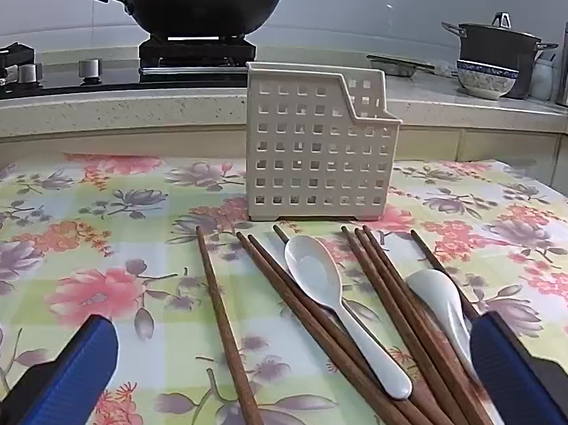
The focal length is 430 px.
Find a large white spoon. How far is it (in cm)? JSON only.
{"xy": [313, 269], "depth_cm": 31.4}
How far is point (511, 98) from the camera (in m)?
0.88
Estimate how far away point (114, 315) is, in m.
0.27
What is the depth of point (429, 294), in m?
0.30
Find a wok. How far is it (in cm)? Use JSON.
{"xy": [201, 10], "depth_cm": 67.1}
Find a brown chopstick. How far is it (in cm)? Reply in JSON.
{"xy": [394, 413], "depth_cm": 20.3}
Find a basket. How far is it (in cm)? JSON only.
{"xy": [321, 132], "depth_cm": 39.4}
